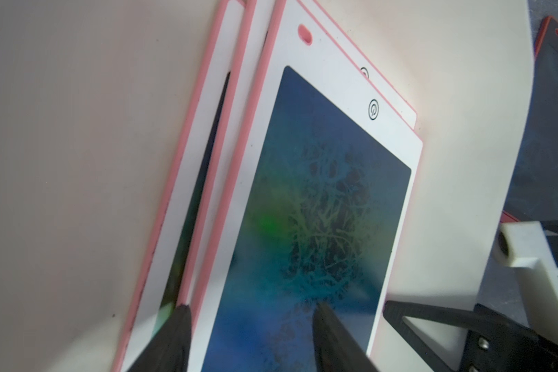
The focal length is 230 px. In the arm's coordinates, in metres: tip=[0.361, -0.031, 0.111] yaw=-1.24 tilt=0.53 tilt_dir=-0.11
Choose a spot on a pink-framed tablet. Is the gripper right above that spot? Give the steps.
Pink-framed tablet: pixel (155, 296)
Where the gripper would land: (239, 301)
Gap right in the picture ≈ -0.036 m
Gap up in the picture ≈ 0.008 m
Picture right, in the arm's axes = (cos(yaw), sin(yaw)) = (cos(-1.24), sin(-1.24)) = (0.325, -0.946)
Picture up, in the arm's axes = (-sin(yaw), cos(yaw)) = (0.946, 0.325)
Move = gap right × picture right + gap up × picture up = -0.036 × (0.325, -0.946) + 0.008 × (0.946, 0.325) = (-0.004, 0.037) m
New position = tip + move = (0.361, -0.031) + (-0.004, 0.037) = (0.357, 0.006) m
Distance to move = √((-0.004)² + 0.037²) = 0.037 m
Lined up (within 0.02 m)? 0.037 ≥ 0.02, so no
